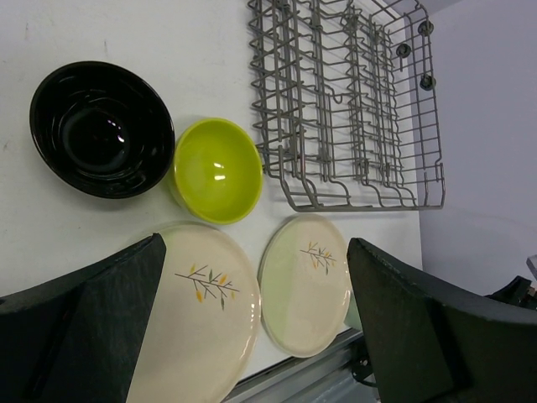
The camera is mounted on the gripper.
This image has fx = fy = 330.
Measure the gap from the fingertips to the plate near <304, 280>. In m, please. The plate near <304, 280> is 0.370 m away.
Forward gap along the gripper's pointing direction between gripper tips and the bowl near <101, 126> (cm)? Roughly 16.7 cm.
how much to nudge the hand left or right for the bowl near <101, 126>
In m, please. Looks like 0.151 m left.
